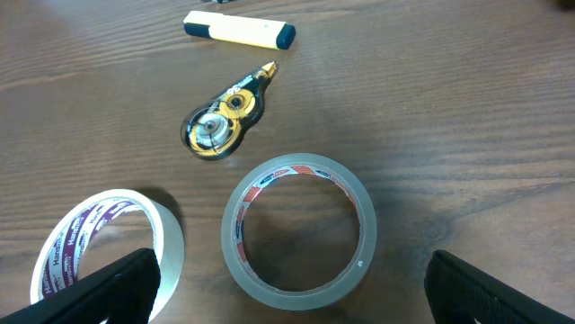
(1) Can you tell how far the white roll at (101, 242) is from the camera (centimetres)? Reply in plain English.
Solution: The white roll at (101, 242) sits 21 centimetres from the camera.
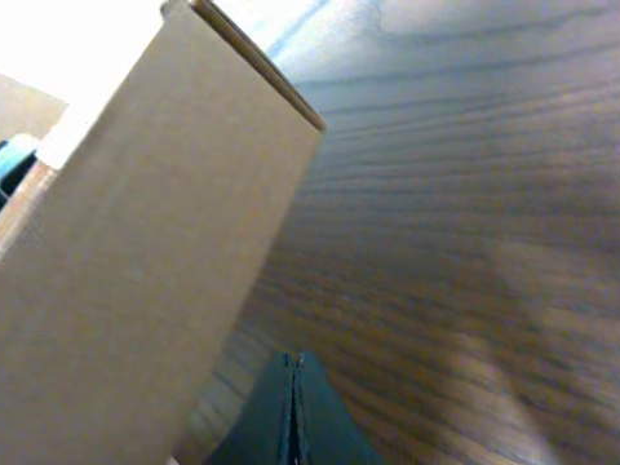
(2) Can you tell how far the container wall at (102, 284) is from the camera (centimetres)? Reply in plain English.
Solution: The container wall at (102, 284) sits 6 centimetres from the camera.
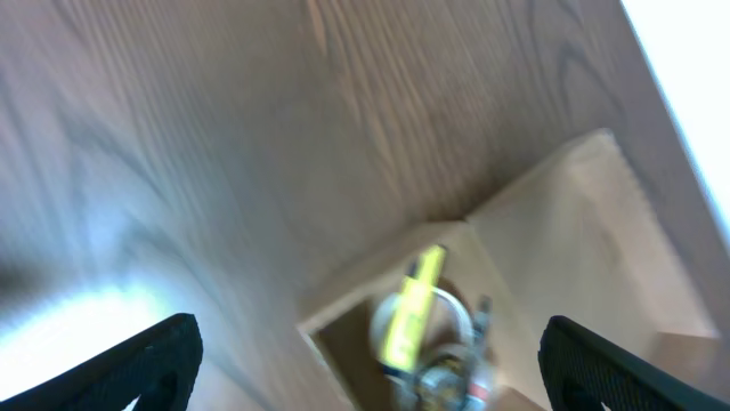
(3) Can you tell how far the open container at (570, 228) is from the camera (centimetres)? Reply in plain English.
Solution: The open container at (570, 228) sits 39 centimetres from the camera.
